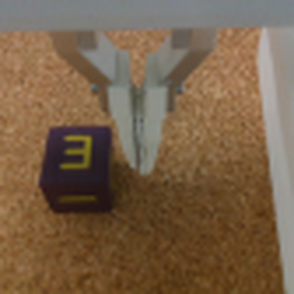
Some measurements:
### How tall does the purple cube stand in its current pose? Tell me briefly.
It stands 3.4 cm high.

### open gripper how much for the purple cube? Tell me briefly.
3.1 cm

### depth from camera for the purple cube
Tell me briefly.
Depth: 18.3 cm.

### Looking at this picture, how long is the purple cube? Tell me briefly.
Best guess, 4.5 cm.

